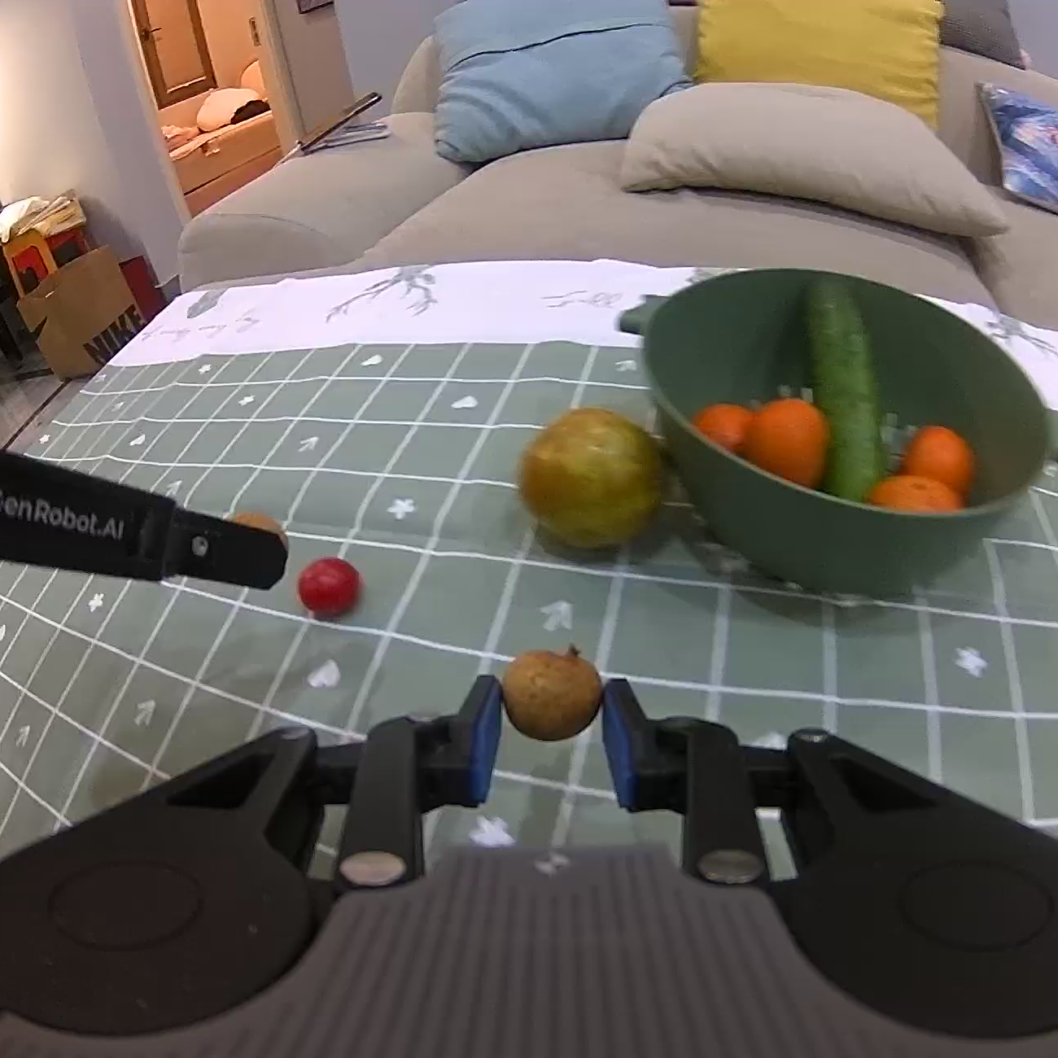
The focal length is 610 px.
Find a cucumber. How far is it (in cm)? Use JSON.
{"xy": [839, 339], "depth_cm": 27.1}
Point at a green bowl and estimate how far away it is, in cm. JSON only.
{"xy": [731, 336], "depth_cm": 32.1}
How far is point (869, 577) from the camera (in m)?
0.221
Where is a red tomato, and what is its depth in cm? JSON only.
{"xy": [328, 582], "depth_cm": 27.3}
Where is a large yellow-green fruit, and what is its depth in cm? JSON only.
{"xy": [591, 475], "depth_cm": 24.9}
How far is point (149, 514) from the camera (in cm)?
10.8
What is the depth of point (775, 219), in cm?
55.1
